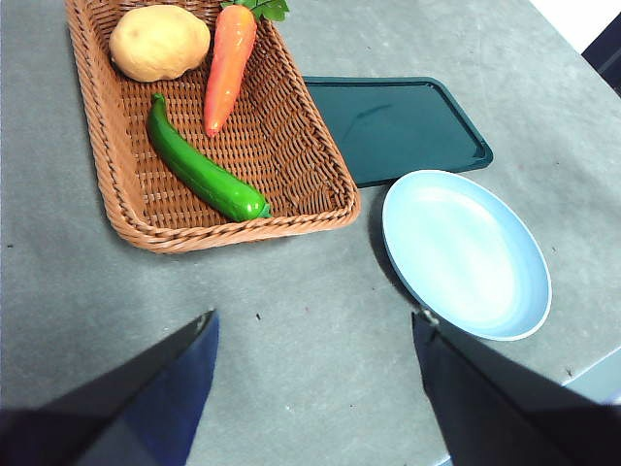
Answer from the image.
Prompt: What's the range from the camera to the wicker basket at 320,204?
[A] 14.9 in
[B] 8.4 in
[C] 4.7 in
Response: A

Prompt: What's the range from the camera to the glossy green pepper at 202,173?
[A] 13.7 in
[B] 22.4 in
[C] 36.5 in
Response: A

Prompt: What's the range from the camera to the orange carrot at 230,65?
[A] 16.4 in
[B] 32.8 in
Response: A

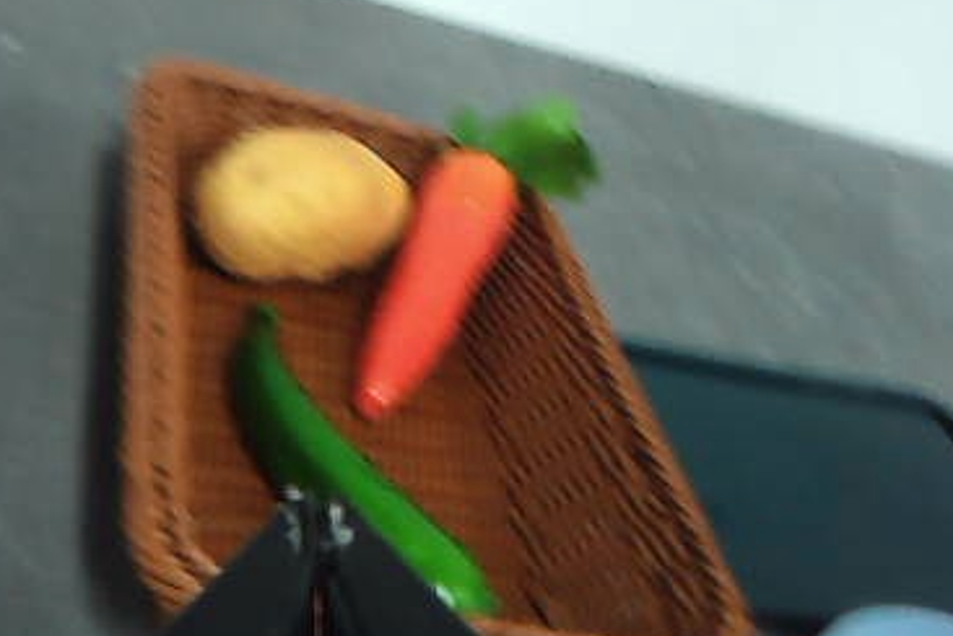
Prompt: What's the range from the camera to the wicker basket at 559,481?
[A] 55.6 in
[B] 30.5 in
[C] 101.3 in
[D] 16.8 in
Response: D

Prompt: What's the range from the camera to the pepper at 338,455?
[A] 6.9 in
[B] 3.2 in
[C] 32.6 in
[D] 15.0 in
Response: D

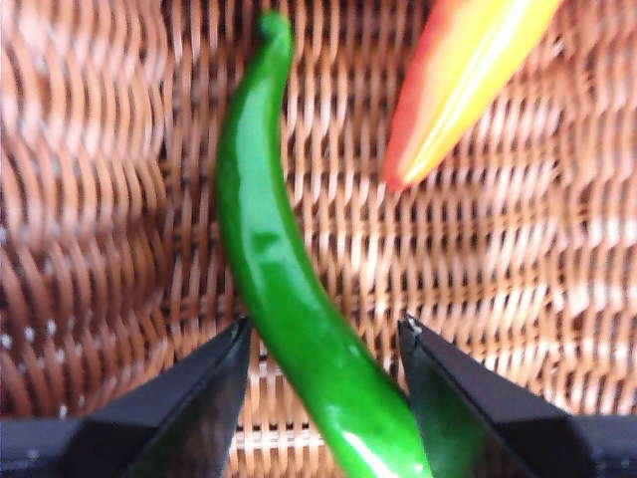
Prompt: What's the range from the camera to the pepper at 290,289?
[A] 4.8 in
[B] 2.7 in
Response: A

